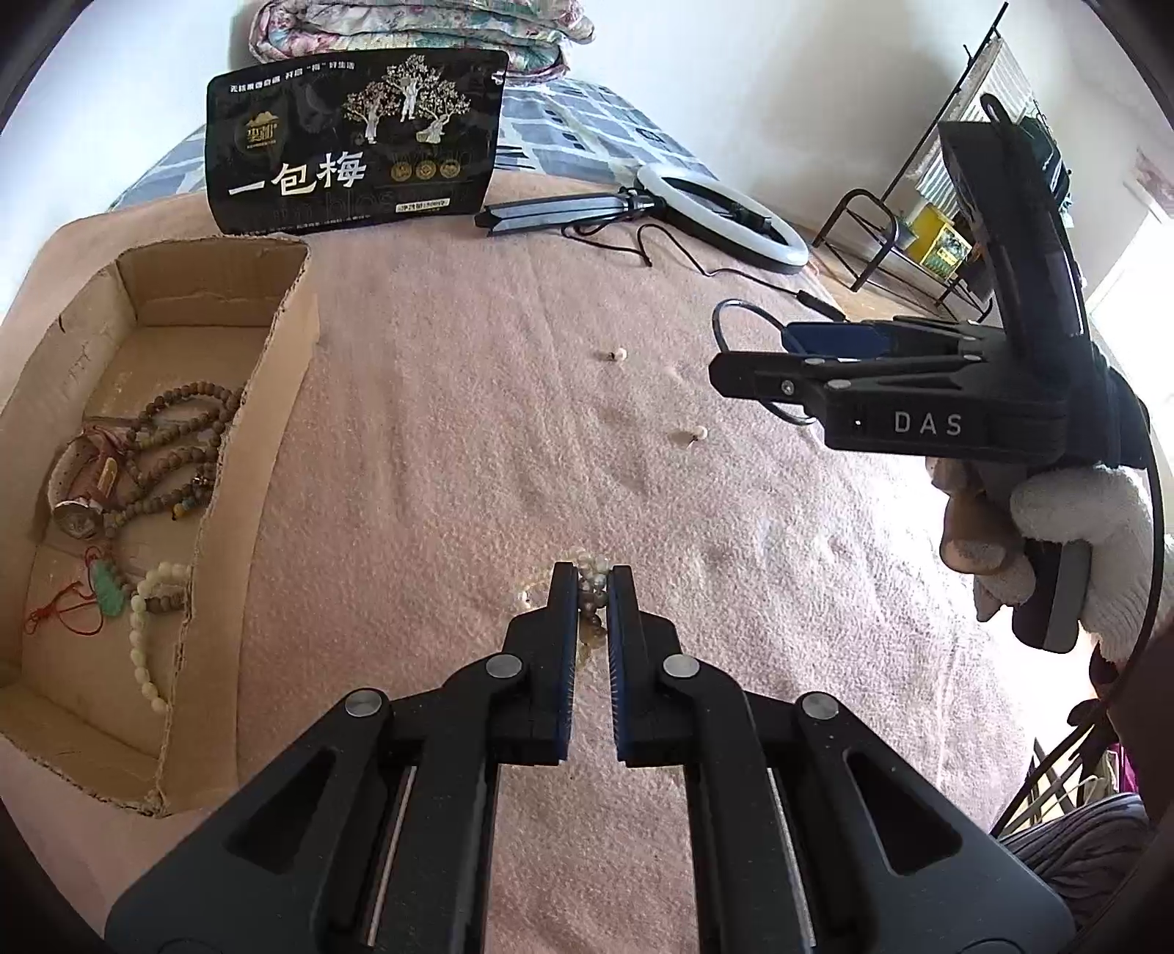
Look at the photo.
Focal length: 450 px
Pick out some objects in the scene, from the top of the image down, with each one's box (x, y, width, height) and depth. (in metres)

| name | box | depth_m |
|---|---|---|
| white ring light | [636, 164, 173, 108] | 0.471 |
| yellow box | [906, 204, 65, 74] | 1.438 |

